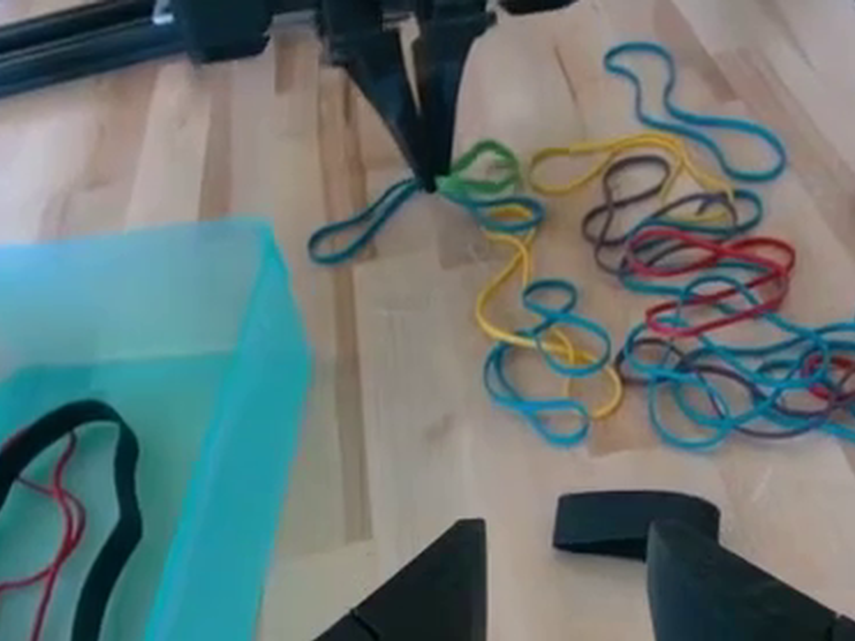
- If I wanted my jaws lined up with the shallow translucent green plastic bin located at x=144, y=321, how far would I slide sideways in millimeters?
= 176 left
- Along the gripper's pointing direction, how far is the fingertip plane from the shallow translucent green plastic bin in millimeters?
= 241
